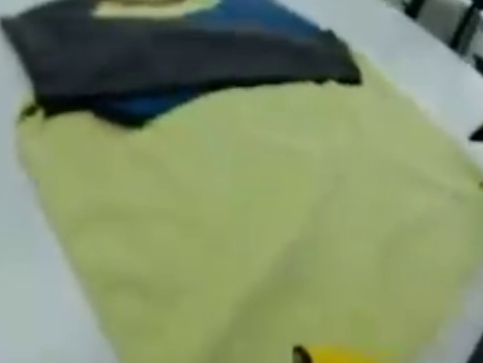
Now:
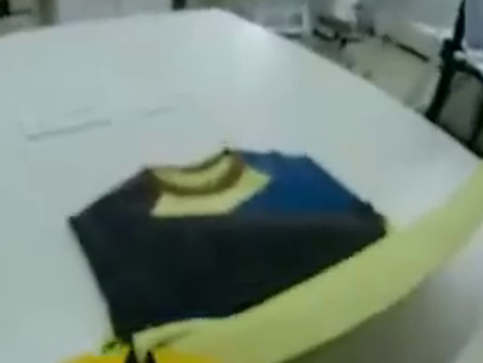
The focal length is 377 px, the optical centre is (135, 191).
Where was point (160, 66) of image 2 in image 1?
out of view
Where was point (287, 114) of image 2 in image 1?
out of view
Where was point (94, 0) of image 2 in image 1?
out of view
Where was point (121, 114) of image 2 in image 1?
out of view
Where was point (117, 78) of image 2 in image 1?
out of view
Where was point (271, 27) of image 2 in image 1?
out of view
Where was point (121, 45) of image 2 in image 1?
out of view
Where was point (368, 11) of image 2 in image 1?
out of view
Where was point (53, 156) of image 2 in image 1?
out of view
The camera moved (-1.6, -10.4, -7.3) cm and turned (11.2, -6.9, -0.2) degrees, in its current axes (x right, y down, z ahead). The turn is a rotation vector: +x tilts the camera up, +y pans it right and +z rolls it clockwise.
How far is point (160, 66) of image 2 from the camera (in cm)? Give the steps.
Same point in image 1: out of view, so can't triangulate
Depth ≈ 73.9 cm
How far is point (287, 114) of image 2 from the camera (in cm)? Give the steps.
Same point in image 1: out of view, so can't triangulate
Depth ≈ 58.2 cm
